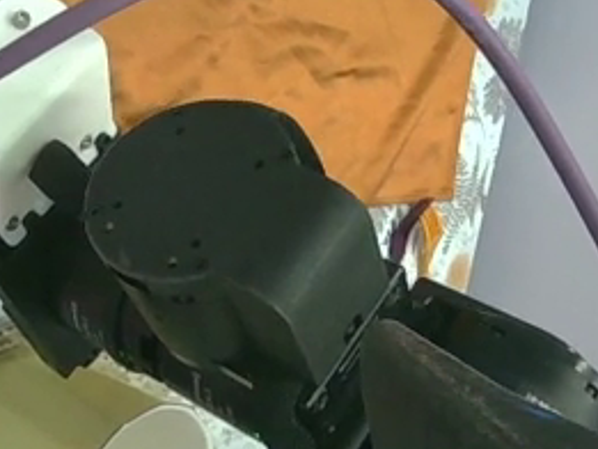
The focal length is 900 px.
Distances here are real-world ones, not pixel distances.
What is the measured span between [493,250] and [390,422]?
2.507 ft

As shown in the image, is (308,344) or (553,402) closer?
(308,344)

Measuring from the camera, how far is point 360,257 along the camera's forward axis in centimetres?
23.2

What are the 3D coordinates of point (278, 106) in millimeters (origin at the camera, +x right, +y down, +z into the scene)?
(-14, -75, 581)

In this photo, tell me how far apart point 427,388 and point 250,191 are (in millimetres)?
112

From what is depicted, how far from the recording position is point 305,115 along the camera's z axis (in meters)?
0.607

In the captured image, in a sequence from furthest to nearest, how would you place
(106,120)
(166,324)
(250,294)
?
(106,120) > (166,324) > (250,294)

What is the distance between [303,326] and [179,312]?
0.107 feet

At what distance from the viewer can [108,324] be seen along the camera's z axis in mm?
302

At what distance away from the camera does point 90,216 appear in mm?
226

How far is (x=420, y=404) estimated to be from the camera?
0.120 m

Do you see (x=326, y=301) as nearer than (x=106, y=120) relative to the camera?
Yes

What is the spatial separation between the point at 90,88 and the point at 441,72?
46.1cm

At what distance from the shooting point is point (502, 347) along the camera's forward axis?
0.261 m

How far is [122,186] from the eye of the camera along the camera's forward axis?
9.03 inches

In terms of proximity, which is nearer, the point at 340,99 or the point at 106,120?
the point at 106,120

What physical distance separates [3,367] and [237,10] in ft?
0.811

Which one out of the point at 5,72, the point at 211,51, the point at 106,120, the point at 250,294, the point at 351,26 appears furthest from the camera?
the point at 351,26

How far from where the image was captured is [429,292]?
0.924 feet

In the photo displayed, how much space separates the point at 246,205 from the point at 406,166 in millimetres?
506

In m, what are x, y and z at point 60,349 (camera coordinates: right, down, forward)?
(-0.092, 0.048, 0.338)

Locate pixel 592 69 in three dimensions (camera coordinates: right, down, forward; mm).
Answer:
(251, -134, 824)

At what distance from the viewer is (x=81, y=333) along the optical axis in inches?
12.60
